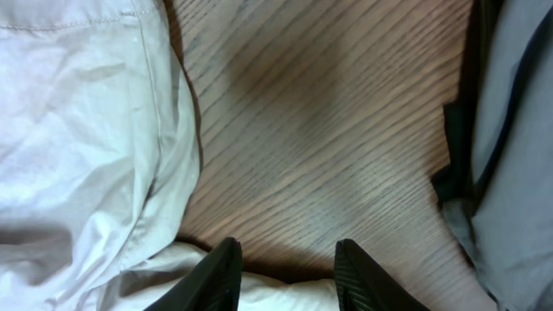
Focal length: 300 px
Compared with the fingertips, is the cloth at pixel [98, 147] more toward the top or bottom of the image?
The cloth at pixel [98, 147] is nearer the top of the image than the fingertips.
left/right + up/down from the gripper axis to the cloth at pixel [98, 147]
The alignment correction needed for the cloth at pixel [98, 147] in the tool frame is 5.8 inches left and 1.0 inches down.
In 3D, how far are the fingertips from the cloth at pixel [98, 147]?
The gap between the jaw tips and the cloth at pixel [98, 147] is about 7.8 inches.
